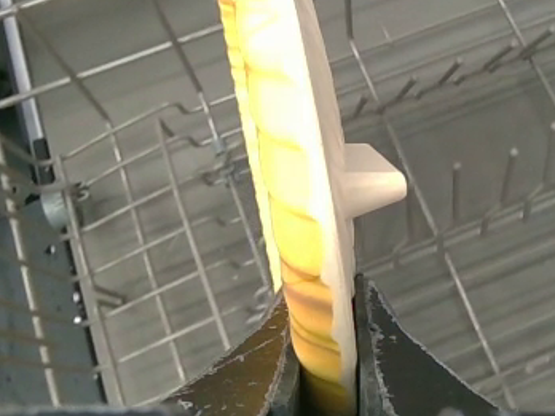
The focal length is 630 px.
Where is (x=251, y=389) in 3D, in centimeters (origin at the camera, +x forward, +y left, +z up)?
(8.5, 0.3, -2.5)

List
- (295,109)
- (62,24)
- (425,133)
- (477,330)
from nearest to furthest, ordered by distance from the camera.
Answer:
(295,109) < (477,330) < (425,133) < (62,24)

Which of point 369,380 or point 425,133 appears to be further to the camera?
point 425,133

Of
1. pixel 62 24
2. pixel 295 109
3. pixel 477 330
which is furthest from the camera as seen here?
pixel 62 24

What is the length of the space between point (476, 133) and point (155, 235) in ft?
0.77

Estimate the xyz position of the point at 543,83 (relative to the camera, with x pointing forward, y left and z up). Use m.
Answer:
(0.435, -0.193, 0.091)

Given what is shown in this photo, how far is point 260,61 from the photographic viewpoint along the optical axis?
0.09 m

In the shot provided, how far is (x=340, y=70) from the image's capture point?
0.46 metres

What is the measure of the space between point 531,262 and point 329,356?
13.25 inches

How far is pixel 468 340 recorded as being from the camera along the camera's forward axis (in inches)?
15.14

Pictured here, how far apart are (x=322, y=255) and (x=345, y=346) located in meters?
0.02

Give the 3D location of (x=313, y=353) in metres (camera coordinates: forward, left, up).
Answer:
(0.097, -0.006, -0.023)

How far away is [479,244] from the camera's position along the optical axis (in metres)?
0.40

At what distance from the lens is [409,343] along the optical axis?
0.334 ft

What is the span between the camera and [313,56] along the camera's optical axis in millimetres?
94

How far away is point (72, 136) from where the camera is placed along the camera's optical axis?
48.0 cm

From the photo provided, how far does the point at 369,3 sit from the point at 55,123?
255 mm

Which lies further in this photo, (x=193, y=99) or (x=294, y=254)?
(x=193, y=99)

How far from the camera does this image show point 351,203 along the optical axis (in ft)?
0.42

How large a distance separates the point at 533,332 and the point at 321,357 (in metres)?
0.33

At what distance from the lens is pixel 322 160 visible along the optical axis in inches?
3.36

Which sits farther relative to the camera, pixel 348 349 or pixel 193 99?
pixel 193 99

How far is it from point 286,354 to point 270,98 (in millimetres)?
41
